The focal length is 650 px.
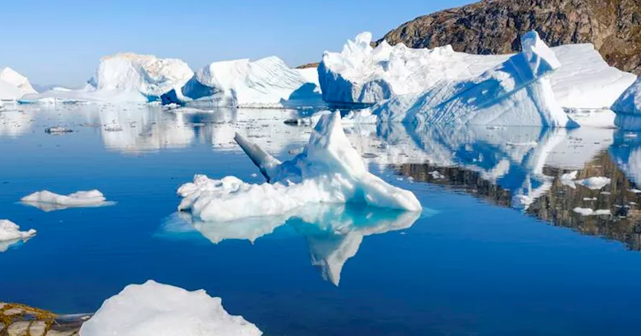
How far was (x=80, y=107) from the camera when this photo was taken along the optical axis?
262 feet

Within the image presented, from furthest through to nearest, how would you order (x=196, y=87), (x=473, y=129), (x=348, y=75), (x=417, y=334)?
(x=196, y=87), (x=348, y=75), (x=473, y=129), (x=417, y=334)

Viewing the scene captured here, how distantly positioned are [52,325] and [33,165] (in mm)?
19259

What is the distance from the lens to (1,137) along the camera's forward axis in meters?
35.6

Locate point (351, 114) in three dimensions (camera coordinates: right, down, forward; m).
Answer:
(2.22, -3.75, 46.09)

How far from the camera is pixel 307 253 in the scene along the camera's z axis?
12.4 m

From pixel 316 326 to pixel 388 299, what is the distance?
1.60 metres

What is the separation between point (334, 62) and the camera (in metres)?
63.2

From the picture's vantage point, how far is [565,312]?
30.5 feet

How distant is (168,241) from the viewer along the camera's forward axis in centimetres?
1311

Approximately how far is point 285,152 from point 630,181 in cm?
1366

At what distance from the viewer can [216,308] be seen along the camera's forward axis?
4.63 meters

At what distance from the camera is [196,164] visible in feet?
81.5

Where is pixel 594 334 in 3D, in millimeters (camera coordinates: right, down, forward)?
(3634, 2205, 8519)

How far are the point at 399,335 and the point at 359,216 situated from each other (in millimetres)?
7222

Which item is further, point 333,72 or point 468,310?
point 333,72

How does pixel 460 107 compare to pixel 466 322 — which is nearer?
pixel 466 322

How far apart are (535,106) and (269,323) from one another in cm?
3390

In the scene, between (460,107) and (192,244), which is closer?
(192,244)

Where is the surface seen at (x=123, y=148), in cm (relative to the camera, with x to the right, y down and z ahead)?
(-912, -87, 3016)

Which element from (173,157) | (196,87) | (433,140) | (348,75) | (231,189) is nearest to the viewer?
(231,189)

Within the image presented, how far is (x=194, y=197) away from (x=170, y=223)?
4.40 ft

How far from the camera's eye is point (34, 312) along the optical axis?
23.9 ft
